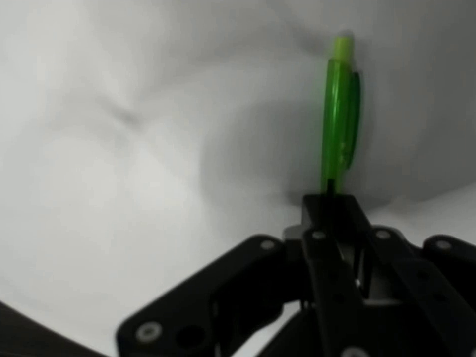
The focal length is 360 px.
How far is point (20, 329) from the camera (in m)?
1.03
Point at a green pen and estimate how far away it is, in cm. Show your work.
Location: (338, 119)
Opposite edges: (336, 192), (347, 33)
Size in the image = √((347 − 336)² + (192 − 33)²) = 159 px
Real size ≈ 6.8 cm
Depth = focal length × real size ÷ size in the image = 360 × 6.8 ÷ 159 = 15.4 cm
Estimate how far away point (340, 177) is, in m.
0.17
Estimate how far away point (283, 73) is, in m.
0.15
